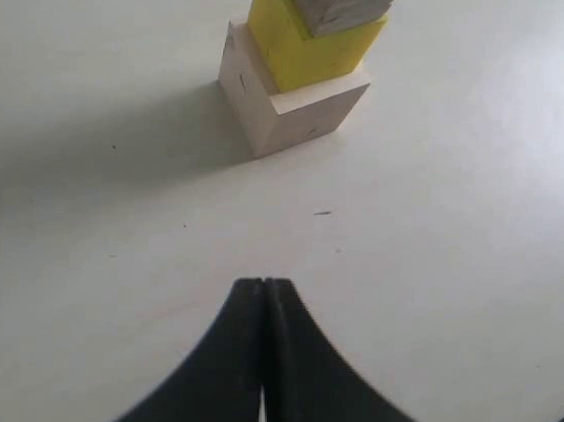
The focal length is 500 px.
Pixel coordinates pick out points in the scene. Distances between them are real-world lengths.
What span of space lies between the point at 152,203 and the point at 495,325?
0.284 metres

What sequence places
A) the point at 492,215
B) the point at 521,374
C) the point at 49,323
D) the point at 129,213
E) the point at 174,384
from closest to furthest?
the point at 174,384 → the point at 49,323 → the point at 129,213 → the point at 521,374 → the point at 492,215

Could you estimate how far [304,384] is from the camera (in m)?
0.075

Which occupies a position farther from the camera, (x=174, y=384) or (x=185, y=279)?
(x=185, y=279)

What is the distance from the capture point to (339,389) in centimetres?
7.4

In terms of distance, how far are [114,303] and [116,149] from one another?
0.117 metres

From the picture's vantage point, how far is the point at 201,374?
0.077 m

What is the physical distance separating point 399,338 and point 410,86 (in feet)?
0.741

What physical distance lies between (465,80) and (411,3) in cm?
9.6

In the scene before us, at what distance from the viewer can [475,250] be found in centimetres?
42.6

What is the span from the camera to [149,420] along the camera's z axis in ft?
0.210

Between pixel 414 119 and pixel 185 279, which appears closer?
pixel 185 279

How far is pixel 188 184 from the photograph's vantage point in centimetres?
38.8

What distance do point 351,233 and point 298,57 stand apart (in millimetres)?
159

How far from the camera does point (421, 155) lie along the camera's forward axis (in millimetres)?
444

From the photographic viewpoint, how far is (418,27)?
0.490 meters

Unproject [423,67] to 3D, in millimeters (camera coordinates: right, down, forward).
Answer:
(133, -136, 475)

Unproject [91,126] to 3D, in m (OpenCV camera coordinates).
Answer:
(-0.149, -0.066, 0.385)

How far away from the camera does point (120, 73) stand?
405mm

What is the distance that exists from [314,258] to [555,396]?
0.210 m

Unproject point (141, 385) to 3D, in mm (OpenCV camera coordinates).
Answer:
(-94, 116, 338)

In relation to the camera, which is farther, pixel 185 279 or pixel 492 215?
pixel 492 215

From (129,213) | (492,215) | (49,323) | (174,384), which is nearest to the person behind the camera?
(174,384)
